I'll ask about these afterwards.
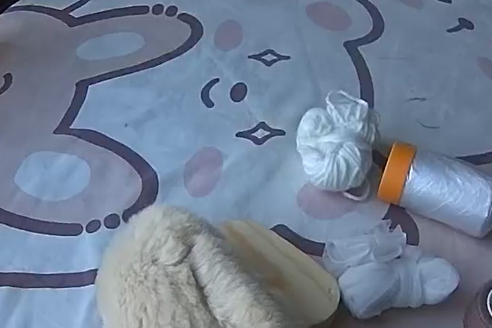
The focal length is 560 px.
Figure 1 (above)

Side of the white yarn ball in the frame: right.
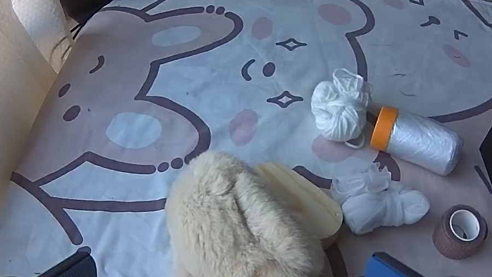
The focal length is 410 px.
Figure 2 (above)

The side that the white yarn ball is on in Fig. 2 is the right.
